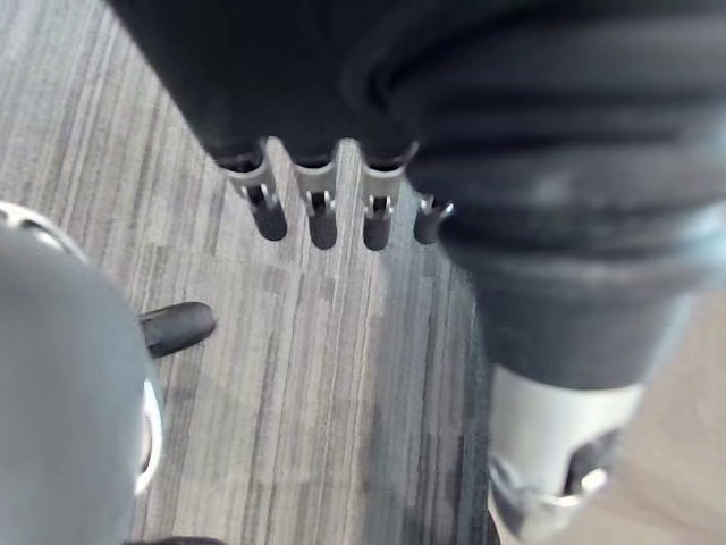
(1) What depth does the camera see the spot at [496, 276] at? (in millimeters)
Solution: Around 64 mm.
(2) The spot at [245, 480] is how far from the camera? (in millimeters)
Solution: Around 525 mm.
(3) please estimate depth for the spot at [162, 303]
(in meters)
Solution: Around 0.505 m.
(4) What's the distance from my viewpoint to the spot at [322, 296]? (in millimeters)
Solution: Around 603 mm.
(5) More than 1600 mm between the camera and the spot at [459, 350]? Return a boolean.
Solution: False
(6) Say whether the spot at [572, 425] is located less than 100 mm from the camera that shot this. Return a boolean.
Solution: True
